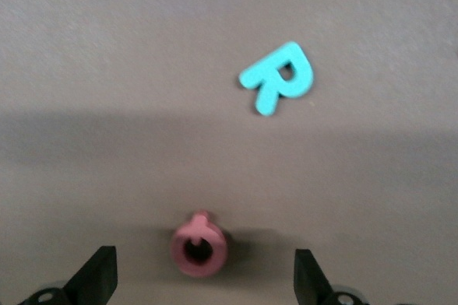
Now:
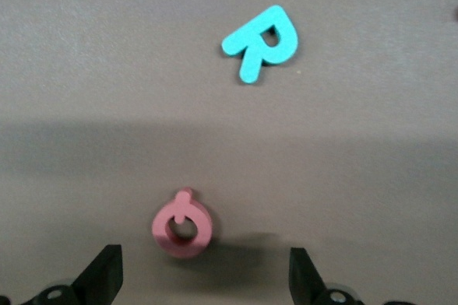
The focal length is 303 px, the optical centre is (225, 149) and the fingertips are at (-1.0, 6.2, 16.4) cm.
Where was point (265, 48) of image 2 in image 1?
[281, 82]
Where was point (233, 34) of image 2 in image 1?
[250, 68]
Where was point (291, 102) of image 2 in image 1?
[305, 131]
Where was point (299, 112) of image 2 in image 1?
[312, 141]
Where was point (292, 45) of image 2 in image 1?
[307, 80]
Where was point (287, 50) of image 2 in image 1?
[302, 84]
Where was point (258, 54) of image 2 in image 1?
[274, 88]
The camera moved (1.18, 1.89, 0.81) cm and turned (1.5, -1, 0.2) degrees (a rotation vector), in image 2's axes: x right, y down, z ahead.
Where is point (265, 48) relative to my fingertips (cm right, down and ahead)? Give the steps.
In image 1: (281, 82)
Lens distortion: small
Without the rotation = (281, 82) rotated by (-1.5, 1, -0.2) degrees = (286, 90)
Parallax in y = 90 − 48 = 42 px
Pixels from centre = 90 − 149 = -59 px
Depth = (focal length × move down − pixels from centre × move ahead) ÷ parallax = (303 × 1.89 − (-59) × 0.81) ÷ 42 = (572.67 − (-47.79)) ÷ 42 = 620.46 ÷ 42 = 14.8 cm
Right of the camera = (x − centre x) × depth ÷ focal length = (265 − 225) × 14.8 ÷ 303 = 2.0 cm
Down from the camera = (y − centre y) × depth ÷ focal length = (48 − 149) × 14.8 ÷ 303 = -4.9 cm
From the fingertips = (right, down, depth) − fingertips = (2.0, -4.9, 14.8) − (-1.0, 6.2, 16.4) = (3.0, -11.1, -1.6) cm
Would closing now pinch that exact spot? no
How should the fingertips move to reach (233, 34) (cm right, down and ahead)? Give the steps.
In image 1: (250, 68)
Lens distortion: small
Without the rotation = (250, 68) rotated by (-1.5, 1, -0.2) degrees = (255, 76)
Parallax in y = 76 − 34 = 42 px
Pixels from centre = 76 − 149 = -73 px
Depth = (focal length × move down − pixels from centre × move ahead) ÷ parallax = (303 × 1.89 − (-73) × 0.81) ÷ 42 = (572.67 − (-59.13)) ÷ 42 = 631.8 ÷ 42 = 15.0 cm
Right of the camera = (x − centre x) × depth ÷ focal length = (233 − 225) × 15.0 ÷ 303 = 0.4 cm
Down from the camera = (y − centre y) × depth ÷ focal length = (34 − 149) × 15.0 ÷ 303 = -5.7 cm
From the fingertips = (right, down, depth) − fingertips = (0.4, -5.7, 15.0) − (-1.0, 6.2, 16.4) = (1.4, -11.9, -1.4) cm
Would closing now pinch that exact spot? no
